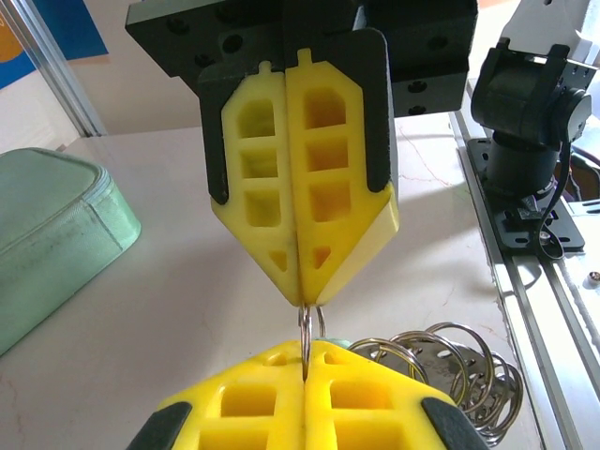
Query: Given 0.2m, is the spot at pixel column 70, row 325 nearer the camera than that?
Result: no
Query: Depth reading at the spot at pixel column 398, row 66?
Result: 0.124m
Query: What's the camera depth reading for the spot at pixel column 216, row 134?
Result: 0.100m
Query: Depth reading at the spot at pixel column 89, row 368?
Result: 0.329m
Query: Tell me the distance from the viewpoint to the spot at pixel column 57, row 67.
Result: 0.719m
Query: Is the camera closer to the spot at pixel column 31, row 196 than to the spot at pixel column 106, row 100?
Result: yes
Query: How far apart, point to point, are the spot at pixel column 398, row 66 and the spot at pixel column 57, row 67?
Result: 0.826m
